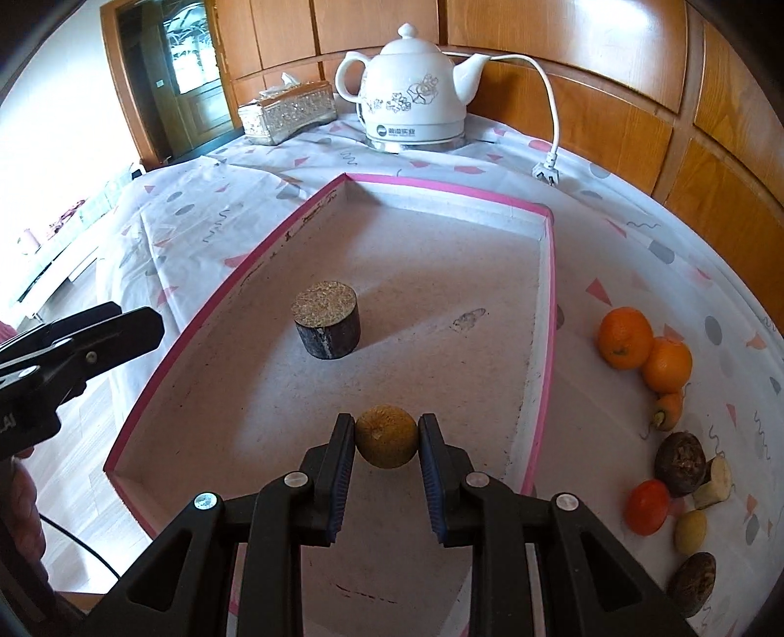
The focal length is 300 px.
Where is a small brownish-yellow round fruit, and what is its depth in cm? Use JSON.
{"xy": [386, 437], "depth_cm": 10.7}
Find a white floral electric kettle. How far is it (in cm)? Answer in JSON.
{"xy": [417, 101], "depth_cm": 28.6}
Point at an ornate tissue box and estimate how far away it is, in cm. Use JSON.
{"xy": [289, 118], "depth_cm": 43.5}
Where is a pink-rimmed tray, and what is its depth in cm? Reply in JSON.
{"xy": [548, 314], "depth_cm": 14.7}
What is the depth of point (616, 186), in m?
0.264
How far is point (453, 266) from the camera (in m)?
0.202
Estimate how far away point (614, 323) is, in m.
0.143
